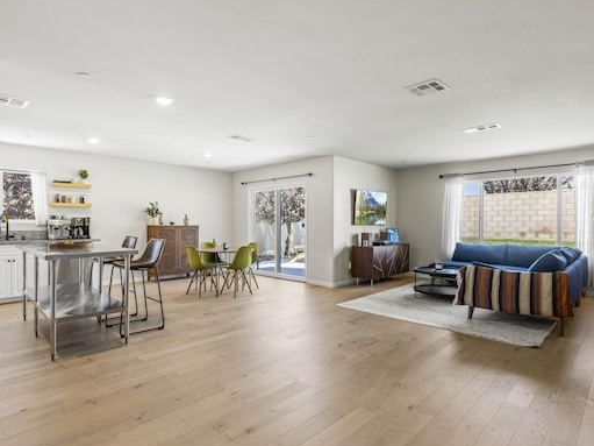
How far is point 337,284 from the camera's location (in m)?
6.80

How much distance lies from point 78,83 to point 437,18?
3.03 m

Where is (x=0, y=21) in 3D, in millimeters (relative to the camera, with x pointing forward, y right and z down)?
(2199, -1911, -1295)

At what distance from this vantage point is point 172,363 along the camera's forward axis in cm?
299

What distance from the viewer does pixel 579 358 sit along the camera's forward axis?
3368 mm

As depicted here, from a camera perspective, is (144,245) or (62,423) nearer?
(62,423)

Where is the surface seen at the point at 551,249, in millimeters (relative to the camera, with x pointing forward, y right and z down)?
(6130, 4202, 446)

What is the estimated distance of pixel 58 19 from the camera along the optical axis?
2192 mm

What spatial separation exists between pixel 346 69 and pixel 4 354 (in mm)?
3955

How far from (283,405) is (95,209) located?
5.77 meters

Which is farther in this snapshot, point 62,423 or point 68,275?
point 68,275

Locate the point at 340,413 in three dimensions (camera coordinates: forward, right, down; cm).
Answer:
(227, 27, 121)

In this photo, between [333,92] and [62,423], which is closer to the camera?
[62,423]

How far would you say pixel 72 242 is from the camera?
3.39m

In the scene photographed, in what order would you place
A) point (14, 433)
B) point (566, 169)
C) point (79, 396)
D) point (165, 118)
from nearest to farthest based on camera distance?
point (14, 433)
point (79, 396)
point (165, 118)
point (566, 169)

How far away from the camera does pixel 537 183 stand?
269 inches

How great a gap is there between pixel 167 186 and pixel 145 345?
4.80 meters

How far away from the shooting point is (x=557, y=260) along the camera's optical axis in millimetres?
4173

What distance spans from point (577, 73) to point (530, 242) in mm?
4533

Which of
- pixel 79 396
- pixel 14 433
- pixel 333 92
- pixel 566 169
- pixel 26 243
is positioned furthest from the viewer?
pixel 566 169

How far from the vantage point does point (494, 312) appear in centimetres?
490

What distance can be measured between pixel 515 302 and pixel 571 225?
3343 millimetres

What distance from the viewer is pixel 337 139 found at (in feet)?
17.9
